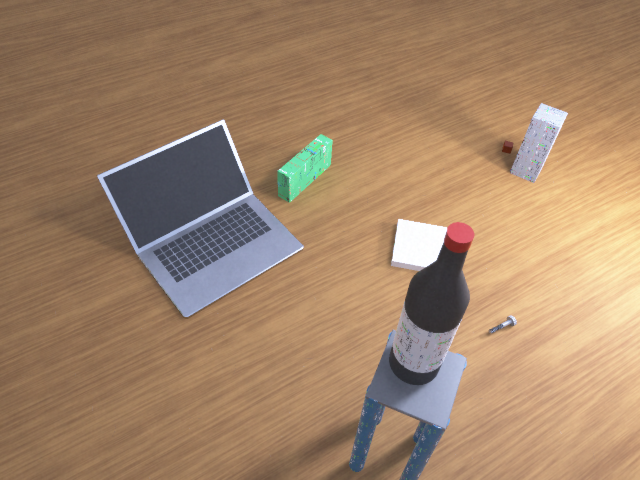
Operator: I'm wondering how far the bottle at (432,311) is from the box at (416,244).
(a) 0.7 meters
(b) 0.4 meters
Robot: (a)
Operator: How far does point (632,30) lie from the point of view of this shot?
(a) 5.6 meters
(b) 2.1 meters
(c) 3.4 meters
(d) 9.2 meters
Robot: (b)
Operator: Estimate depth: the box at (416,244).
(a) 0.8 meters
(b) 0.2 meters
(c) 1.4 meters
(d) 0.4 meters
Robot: (c)
